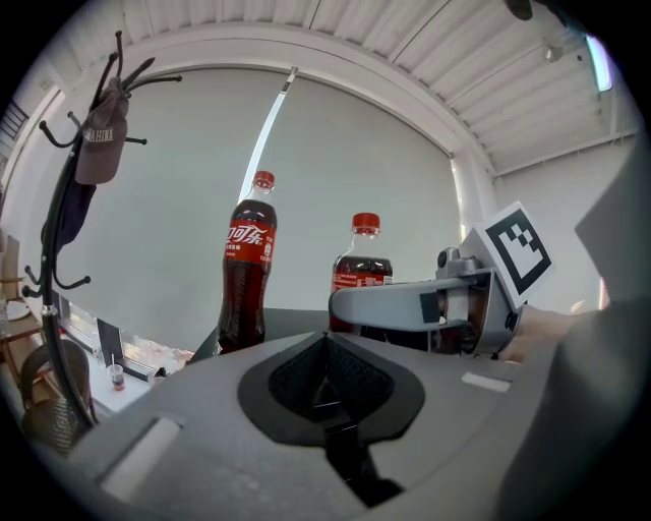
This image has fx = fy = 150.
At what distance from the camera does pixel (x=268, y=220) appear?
18.0 centimeters

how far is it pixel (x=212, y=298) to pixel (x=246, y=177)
55.0 centimeters

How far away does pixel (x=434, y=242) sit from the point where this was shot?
99.6 centimeters

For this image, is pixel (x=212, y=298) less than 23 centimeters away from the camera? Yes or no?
no

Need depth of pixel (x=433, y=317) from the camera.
8.6 centimeters

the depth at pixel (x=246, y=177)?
60.8 centimeters

